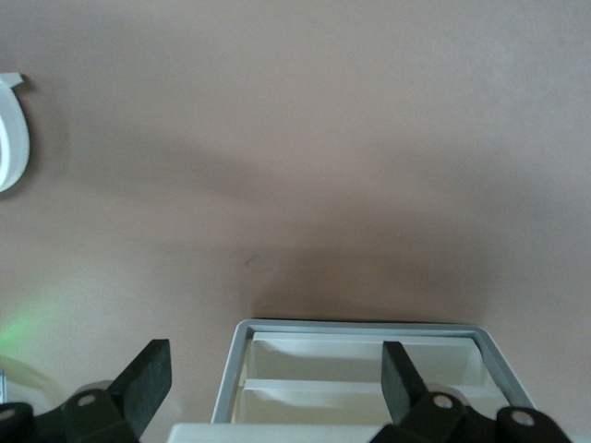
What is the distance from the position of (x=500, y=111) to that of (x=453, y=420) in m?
0.289

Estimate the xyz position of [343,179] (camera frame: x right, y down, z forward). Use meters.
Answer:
(0.042, -0.044, 0.342)

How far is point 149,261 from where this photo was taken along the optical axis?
15.69 inches

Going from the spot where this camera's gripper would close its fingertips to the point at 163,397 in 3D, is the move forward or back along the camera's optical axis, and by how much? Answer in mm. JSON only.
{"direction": "back", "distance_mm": 21}

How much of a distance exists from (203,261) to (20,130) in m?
0.210

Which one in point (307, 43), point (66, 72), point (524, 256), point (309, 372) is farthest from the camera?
point (309, 372)

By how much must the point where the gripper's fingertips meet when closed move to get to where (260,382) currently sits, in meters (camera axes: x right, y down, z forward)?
(-0.026, 0.090, 0.182)

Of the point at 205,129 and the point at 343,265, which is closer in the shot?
the point at 205,129

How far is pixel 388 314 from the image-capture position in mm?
412

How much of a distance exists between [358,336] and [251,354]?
0.399 ft

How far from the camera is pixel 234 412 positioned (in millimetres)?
327

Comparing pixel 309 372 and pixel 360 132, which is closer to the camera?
pixel 360 132

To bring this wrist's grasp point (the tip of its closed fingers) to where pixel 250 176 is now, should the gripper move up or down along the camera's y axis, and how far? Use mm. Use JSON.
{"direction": "up", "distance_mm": 109}

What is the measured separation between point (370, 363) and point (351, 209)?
0.189 metres

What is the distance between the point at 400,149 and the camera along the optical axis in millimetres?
325

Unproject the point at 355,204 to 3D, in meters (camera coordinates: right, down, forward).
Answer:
(0.056, -0.021, 0.352)

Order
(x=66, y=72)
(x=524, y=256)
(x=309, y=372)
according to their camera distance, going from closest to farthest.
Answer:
(x=66, y=72) → (x=524, y=256) → (x=309, y=372)

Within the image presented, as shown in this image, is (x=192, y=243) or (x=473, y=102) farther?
(x=192, y=243)

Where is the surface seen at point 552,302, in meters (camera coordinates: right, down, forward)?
(0.280, 0.085, 0.390)

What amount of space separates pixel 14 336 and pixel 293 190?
0.427 meters

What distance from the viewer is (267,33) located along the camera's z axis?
29.0 centimetres

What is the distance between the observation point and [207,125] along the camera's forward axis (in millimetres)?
327

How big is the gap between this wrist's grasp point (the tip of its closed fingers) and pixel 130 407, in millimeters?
65

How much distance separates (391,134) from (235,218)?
0.567 ft

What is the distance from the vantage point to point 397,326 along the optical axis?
409 millimetres

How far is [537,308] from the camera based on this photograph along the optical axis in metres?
0.395

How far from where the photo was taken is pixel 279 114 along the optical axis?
12.52 inches
